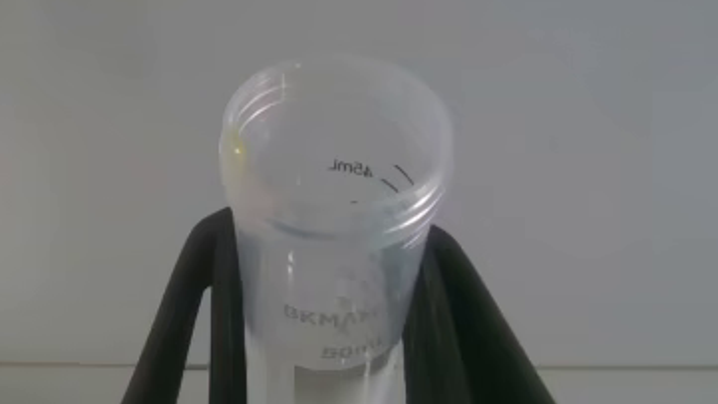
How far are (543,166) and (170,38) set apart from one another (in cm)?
18.8

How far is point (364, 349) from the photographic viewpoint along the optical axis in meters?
0.113

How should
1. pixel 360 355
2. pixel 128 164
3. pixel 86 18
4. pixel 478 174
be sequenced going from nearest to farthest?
pixel 360 355, pixel 86 18, pixel 128 164, pixel 478 174

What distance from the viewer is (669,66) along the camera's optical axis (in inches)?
12.43

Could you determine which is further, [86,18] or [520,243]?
[520,243]

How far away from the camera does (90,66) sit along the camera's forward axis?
10.91 inches

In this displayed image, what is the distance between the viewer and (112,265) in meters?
0.333

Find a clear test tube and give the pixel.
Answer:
(335,277)

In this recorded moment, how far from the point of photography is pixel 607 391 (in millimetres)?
425

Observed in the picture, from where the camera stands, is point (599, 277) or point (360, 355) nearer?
point (360, 355)

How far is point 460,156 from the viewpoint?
327 mm

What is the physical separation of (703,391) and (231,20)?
0.371 meters

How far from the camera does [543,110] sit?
0.320m

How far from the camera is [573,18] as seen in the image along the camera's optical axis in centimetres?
29.8

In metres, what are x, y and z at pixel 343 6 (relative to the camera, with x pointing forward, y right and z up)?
(0.281, -0.008, 0.081)

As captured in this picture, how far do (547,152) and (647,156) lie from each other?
0.163 ft

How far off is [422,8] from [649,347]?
10.29 inches

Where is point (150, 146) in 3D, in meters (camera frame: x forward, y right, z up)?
(0.301, -0.100, 0.027)
